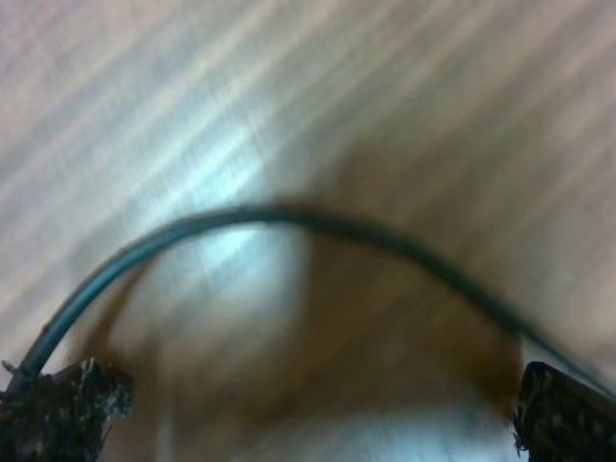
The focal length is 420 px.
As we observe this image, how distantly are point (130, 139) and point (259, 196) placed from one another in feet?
0.104

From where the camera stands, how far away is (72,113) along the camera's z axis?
0.309ft

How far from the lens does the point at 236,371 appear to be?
0.323 feet

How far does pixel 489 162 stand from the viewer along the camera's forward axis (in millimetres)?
93

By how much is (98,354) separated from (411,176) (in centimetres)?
8.4

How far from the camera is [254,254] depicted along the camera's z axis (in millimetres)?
96

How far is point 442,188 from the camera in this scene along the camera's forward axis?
94 mm

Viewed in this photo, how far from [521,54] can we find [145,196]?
9.0 centimetres

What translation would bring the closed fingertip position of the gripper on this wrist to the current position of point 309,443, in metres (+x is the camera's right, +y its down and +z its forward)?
(-0.002, 0.017, 0.005)

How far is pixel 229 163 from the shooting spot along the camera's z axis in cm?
9.4

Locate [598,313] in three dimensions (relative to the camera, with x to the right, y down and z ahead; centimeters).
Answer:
(6.8, 1.9, 9.5)

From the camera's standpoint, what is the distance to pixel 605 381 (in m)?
0.097

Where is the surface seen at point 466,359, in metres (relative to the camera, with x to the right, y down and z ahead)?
(0.037, 0.030, 0.097)

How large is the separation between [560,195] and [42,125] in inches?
4.66

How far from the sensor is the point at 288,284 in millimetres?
96

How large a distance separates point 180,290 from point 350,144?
0.169 ft

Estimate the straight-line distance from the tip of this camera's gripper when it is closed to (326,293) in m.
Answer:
0.020

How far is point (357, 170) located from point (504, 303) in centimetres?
4.6

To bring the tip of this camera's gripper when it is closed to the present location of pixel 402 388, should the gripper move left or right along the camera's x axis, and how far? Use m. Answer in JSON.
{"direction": "right", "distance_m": 0.020}

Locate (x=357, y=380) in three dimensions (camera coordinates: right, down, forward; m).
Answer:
(0.012, 0.035, 0.098)

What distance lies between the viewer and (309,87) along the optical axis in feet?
0.304
